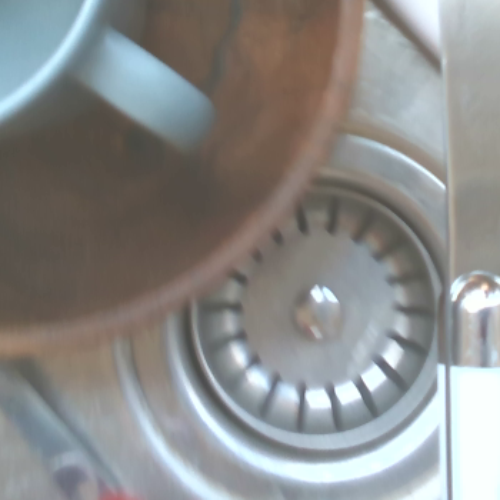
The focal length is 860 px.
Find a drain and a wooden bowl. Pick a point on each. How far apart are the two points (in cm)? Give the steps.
Drain: at (315, 339), depth ≈ 26.5 cm
Wooden bowl: at (57, 236), depth ≈ 24.6 cm
Gap in the image plane ≈ 8.1 cm
Depth gap = 26.5 - 24.6 = 1.9 cm
Distance = √(gap in the image plane² + depth gap²) = √(8.1² + 1.9²) = 8.3 cm
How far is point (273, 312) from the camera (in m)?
0.265
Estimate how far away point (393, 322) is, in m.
0.265
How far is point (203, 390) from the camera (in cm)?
26.2
